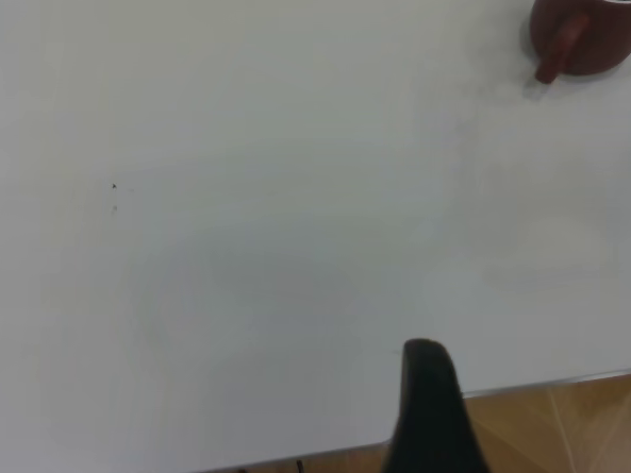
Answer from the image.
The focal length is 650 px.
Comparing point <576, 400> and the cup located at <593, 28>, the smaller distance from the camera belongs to the cup located at <593, 28>.
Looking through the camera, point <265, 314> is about 49.4cm away.
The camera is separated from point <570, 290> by 50.1cm.
